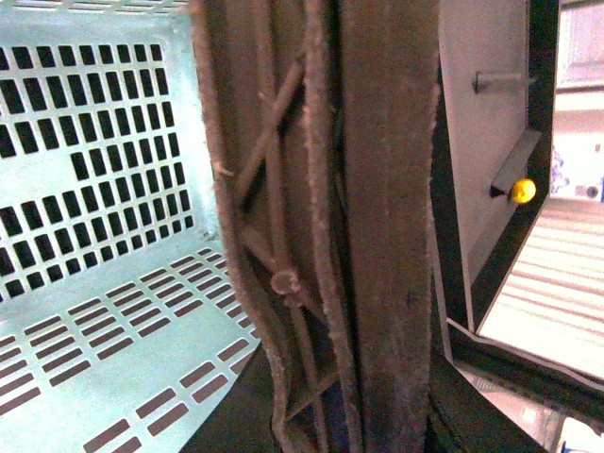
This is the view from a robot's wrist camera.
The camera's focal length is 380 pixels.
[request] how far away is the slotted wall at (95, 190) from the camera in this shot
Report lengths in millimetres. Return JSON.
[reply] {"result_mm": 305}
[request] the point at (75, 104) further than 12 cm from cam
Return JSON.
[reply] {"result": true}
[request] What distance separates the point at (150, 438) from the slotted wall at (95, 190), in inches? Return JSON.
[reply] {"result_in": 7.7}
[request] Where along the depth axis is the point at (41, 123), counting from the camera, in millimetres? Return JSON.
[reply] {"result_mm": 269}
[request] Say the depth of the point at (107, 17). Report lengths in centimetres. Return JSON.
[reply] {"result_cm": 28.1}
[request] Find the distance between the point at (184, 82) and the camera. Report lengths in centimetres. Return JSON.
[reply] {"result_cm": 32.8}
